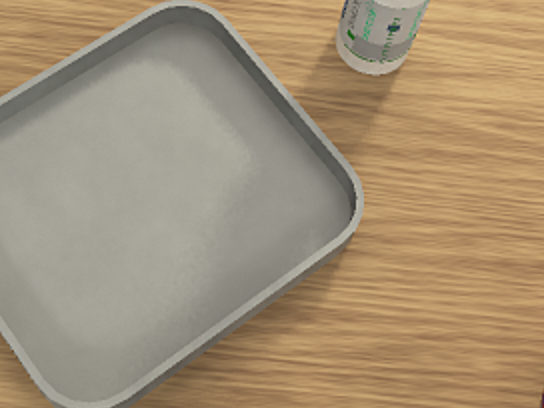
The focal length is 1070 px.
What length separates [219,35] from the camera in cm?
63.8

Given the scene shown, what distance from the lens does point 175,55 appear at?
635mm

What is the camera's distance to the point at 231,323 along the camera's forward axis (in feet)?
1.833

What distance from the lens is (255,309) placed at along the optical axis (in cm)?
56.9

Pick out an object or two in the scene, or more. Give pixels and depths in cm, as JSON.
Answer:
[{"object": "tray", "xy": [137, 205], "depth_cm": 59.8}]

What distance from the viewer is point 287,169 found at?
61.5cm

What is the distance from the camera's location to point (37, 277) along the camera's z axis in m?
0.578

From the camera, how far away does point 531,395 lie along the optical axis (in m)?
0.582

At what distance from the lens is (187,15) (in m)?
0.635
